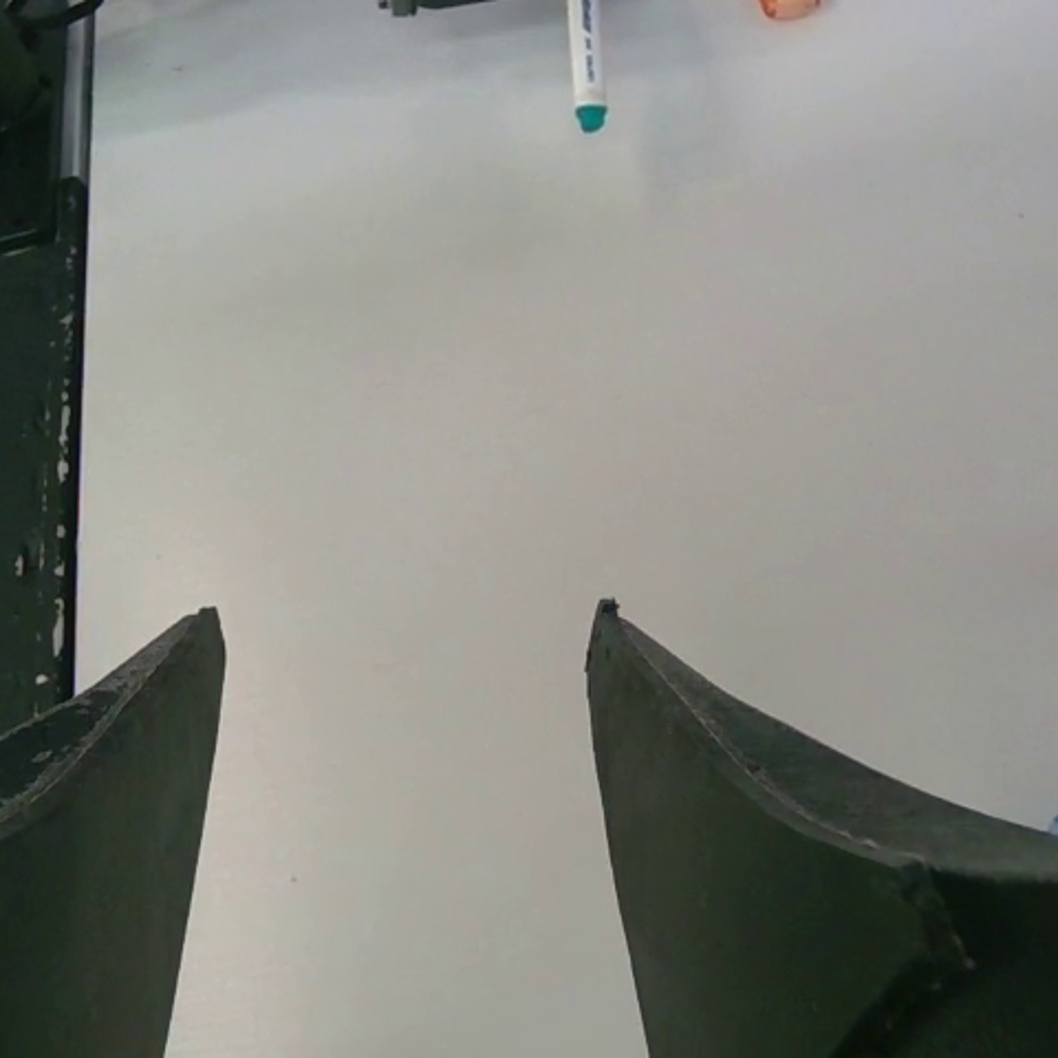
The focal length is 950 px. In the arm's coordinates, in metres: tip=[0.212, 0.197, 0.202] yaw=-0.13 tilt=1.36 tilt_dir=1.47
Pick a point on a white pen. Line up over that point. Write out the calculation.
White pen: pixel (591, 109)
Spot straight below the gripper: (499, 830)
Error right in the image ≈ 0.056 m
Error up in the image ≈ 0.303 m
Image right, in the arm's axes = (cos(yaw), sin(yaw)) = (cos(-0.13), sin(-0.13)) = (0.992, -0.130)
Image up, in the arm's axes = (-sin(yaw), cos(yaw)) = (0.130, 0.992)
Move = error right · image right + error up · image up = 0.056 · (0.992, -0.130) + 0.303 · (0.130, 0.992) = (0.095, 0.293) m
Goal = tip + move = (0.212, 0.197) + (0.095, 0.293) = (0.307, 0.490) m
Distance to move = √(0.095² + 0.293²) = 0.308 m
Lined up before moving (within 0.02 m)? 0.308 ≥ 0.02, so no
